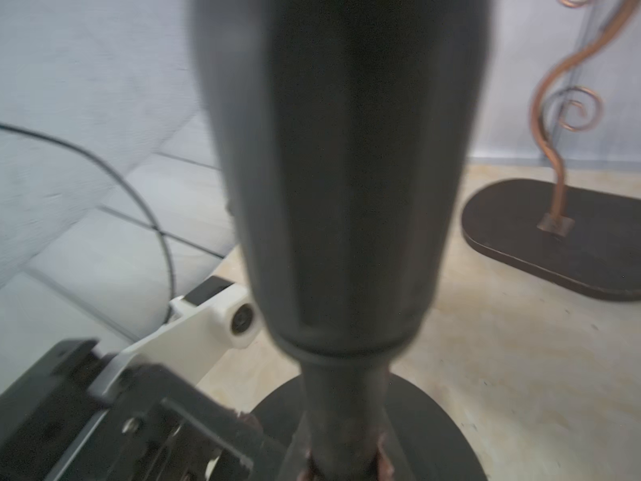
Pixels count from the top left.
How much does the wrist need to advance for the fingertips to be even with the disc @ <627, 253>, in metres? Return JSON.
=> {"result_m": 0.18}
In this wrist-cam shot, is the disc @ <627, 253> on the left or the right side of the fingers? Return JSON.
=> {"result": "right"}
